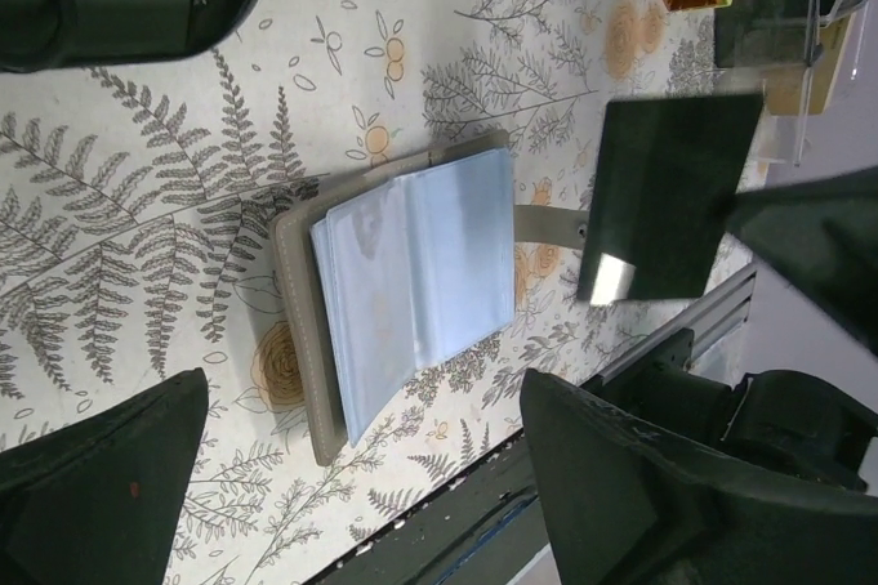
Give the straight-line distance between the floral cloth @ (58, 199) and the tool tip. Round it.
Looks like 10 centimeters.
